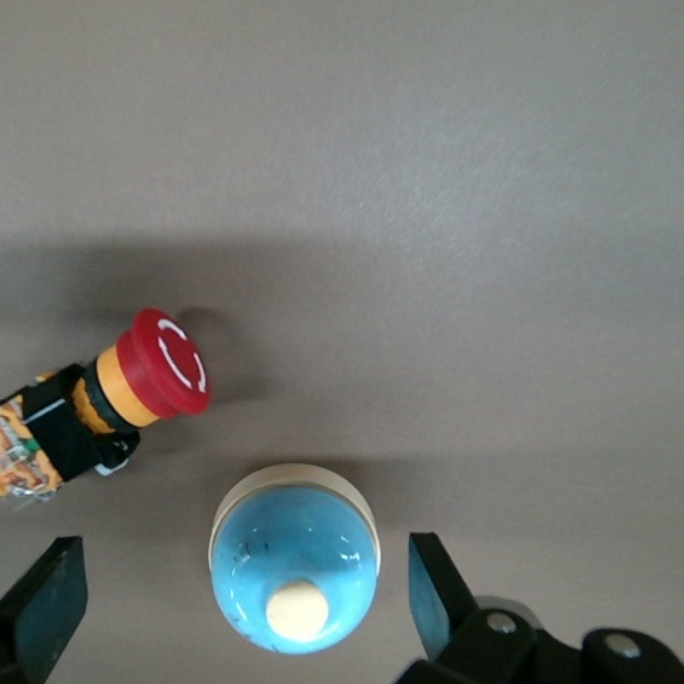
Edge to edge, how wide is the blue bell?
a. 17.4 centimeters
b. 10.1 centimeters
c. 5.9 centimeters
c
